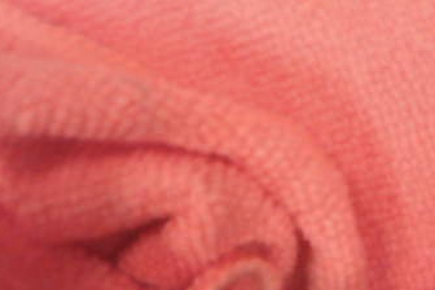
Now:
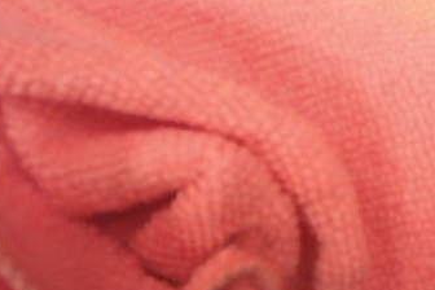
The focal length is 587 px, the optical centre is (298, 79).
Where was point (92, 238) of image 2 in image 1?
moved
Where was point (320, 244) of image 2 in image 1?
moved
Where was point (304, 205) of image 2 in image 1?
moved
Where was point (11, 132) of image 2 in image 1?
moved
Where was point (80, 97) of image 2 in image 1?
moved
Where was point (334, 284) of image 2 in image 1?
moved
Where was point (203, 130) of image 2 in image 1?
moved
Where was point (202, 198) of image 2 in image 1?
moved
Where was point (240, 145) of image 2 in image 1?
moved
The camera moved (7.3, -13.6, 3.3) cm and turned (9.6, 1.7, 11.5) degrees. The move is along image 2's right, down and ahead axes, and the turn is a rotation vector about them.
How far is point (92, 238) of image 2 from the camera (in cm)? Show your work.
In image 1: it moved, so can't triangulate
Depth ≈ 9.3 cm
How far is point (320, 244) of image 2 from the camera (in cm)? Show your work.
In image 1: it moved, so can't triangulate
Depth ≈ 9.5 cm
